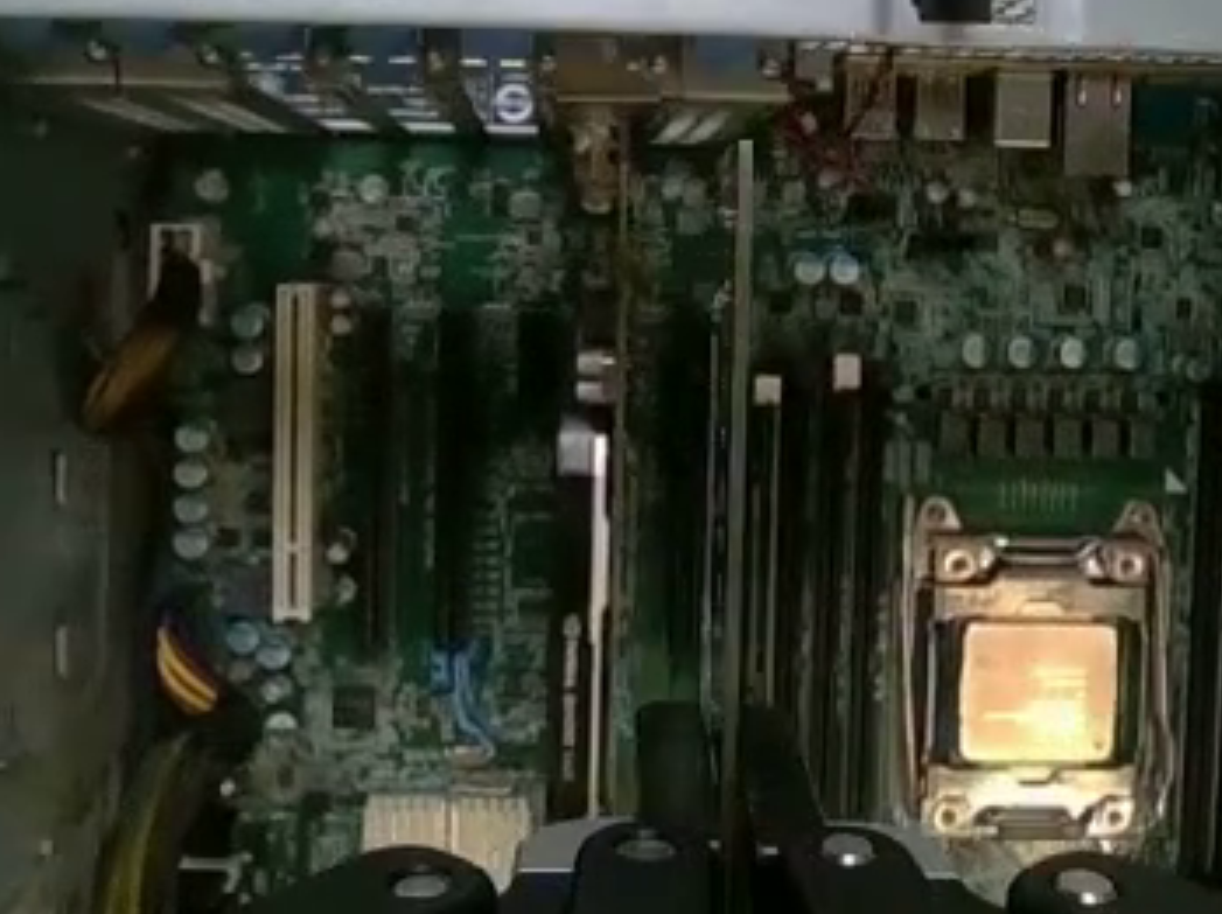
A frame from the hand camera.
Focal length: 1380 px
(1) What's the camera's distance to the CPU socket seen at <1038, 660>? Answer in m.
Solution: 0.368 metres.
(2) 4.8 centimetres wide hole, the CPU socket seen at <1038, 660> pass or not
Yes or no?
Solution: No.
